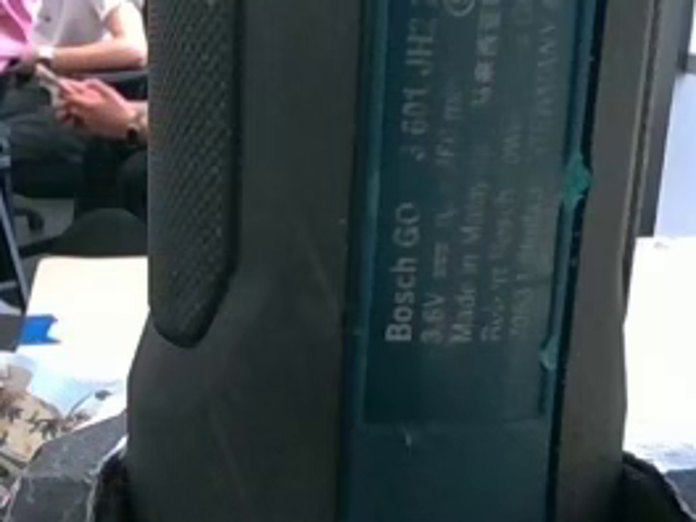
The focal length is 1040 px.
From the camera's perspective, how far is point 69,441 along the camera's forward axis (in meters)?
0.079

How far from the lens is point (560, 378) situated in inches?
2.64

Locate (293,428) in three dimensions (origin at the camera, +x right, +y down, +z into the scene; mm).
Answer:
(-3, 11, 65)

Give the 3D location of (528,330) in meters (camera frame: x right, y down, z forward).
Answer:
(0.011, 0.004, 0.065)

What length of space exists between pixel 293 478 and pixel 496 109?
0.026m

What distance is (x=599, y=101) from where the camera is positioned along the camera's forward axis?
0.064 meters

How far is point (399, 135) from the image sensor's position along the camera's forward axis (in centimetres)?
6.2

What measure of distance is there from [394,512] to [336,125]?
0.025 m

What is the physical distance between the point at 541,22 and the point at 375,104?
0.036 feet

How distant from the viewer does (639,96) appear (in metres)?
0.066

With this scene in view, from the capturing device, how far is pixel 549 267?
6.5 cm

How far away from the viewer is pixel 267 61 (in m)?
0.062

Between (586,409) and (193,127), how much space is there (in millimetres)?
32

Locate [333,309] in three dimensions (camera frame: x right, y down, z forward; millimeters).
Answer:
(-1, 3, 63)

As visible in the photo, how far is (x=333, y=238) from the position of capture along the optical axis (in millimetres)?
62

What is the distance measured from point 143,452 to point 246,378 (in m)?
0.012

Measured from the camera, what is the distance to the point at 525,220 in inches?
2.51
